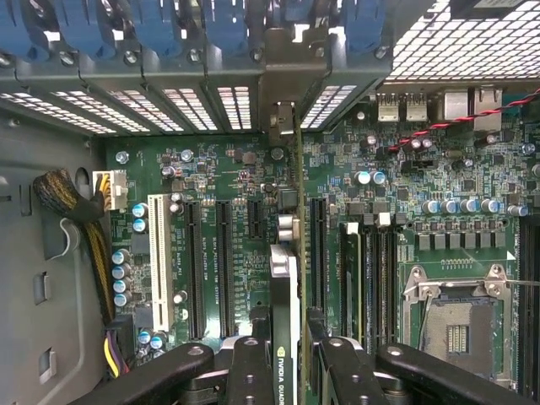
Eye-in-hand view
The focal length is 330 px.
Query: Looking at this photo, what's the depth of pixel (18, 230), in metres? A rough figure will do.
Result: That's 0.14 m.
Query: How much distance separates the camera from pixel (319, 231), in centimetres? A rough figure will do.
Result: It's 22 cm away.
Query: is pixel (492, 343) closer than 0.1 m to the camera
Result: Nope.
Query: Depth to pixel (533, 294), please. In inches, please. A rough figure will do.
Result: About 9 in.
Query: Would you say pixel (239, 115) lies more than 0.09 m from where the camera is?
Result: Yep.
